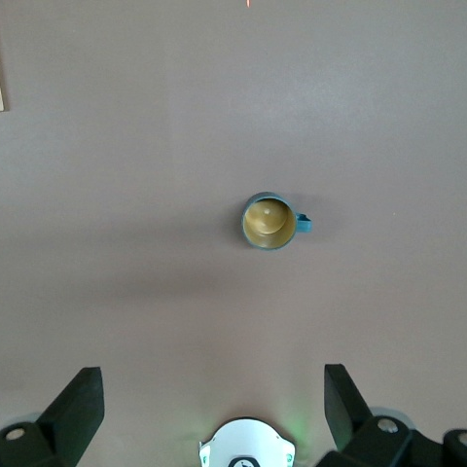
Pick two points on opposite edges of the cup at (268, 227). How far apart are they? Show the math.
Physical size ~ 9.2 cm
Endpoints: (254, 246), (288, 204)
Size in pixels = sqrt((288 - 254)**2 + (246 - 204)**2) = 54 px
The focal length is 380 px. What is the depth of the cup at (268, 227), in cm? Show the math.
Depth = focal length * physical size / size in pixels = 380 * 9.2 / 54 = 64.7 cm
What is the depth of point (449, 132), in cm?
61.2
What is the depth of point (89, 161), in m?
0.645
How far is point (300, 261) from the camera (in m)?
0.669
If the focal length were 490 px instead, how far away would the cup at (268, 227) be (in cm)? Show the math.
Depth = focal length * physical size / size in pixels = 490 * 9.2 / 54 = 83.5 cm
